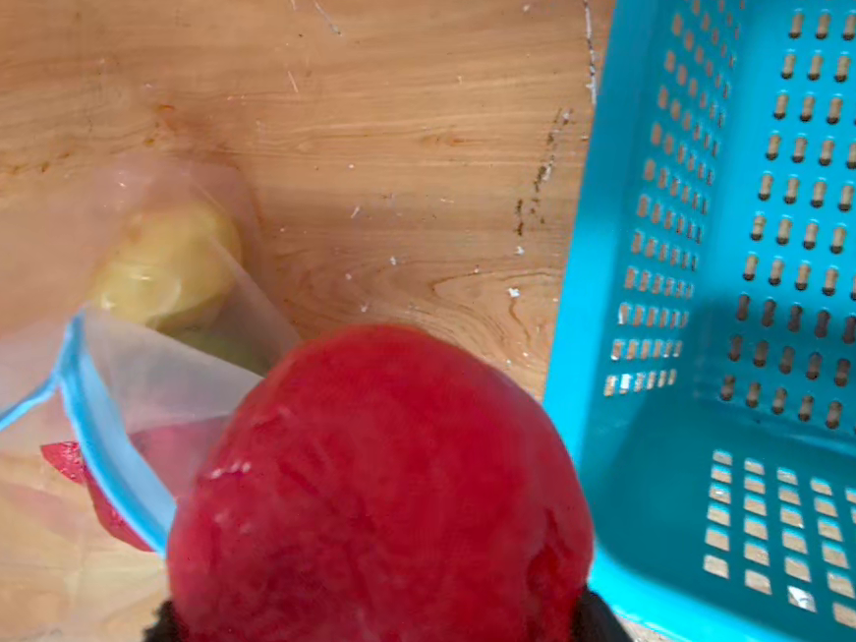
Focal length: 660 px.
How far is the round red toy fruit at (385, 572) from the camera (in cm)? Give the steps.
Real size ≈ 5.3 cm
Endpoints: (173, 612), (592, 535)
Size in the image = √((592 - 173)² + (612 - 535)²) = 426 px
Depth = focal length · real size / size in the image = 660 · 5.3 / 426 = 8.2 cm
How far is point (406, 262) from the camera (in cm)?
33.5
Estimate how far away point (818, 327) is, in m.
0.26
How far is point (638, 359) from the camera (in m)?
0.22
